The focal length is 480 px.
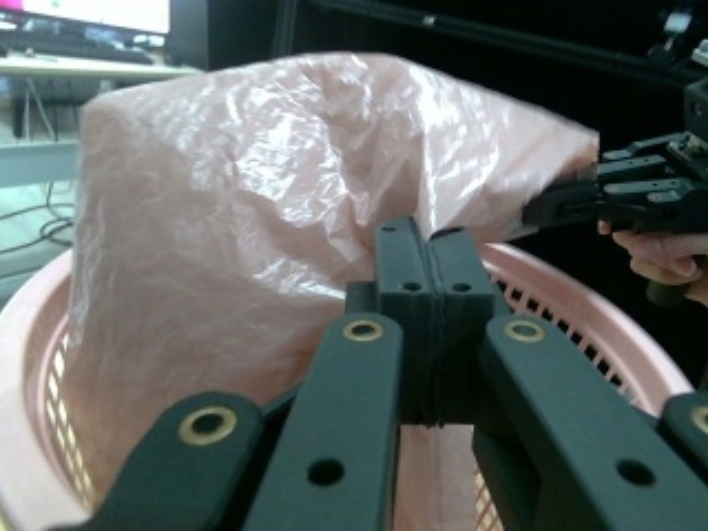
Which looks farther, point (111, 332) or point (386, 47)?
point (386, 47)

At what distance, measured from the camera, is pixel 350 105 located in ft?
0.58

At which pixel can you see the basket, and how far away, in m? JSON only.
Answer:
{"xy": [16, 421], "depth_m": 0.133}

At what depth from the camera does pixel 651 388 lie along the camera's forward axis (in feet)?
0.67

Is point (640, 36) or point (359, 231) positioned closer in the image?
point (359, 231)

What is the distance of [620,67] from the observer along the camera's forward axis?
1029mm

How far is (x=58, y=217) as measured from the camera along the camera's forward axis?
2.15 m

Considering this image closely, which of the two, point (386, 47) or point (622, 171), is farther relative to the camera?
point (386, 47)

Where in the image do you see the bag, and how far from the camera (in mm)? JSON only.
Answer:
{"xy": [246, 222], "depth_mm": 145}

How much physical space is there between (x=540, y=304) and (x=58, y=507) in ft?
0.81

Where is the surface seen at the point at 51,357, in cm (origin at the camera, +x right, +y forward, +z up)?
(-10.8, 17.8, -3.3)

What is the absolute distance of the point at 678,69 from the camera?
0.98 m

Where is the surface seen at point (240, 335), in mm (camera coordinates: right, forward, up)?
(-32, 140, -20)

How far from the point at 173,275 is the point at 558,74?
1.24 m

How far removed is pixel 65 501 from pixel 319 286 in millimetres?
81

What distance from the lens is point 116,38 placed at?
1.79 m

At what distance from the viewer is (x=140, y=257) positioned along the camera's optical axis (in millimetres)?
145

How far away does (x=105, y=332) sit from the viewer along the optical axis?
0.504 feet

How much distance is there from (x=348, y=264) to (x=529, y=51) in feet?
3.89
